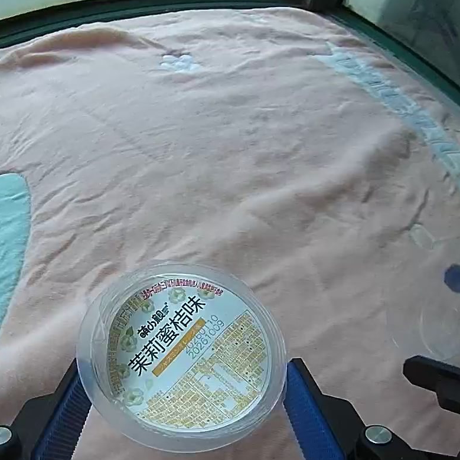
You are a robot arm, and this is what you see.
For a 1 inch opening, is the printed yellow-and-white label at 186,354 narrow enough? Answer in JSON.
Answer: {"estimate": false}
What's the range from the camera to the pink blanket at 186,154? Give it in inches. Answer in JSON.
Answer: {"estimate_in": 9.5}
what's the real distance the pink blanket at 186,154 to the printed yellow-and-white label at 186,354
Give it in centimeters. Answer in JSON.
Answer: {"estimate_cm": 16.4}
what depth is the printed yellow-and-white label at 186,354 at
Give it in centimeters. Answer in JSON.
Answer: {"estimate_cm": 11.7}
